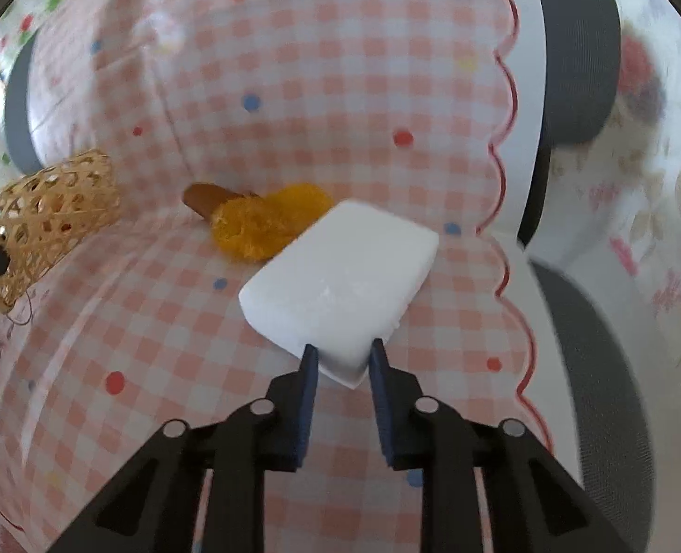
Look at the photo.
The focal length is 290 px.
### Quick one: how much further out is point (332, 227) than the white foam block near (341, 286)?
About 3.1cm

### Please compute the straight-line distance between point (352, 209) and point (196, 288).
About 11.5cm

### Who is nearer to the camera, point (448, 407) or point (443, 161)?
Point (448, 407)

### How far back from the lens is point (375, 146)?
About 19.8cm

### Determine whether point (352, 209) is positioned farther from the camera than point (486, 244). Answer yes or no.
No

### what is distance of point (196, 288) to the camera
About 17.5cm

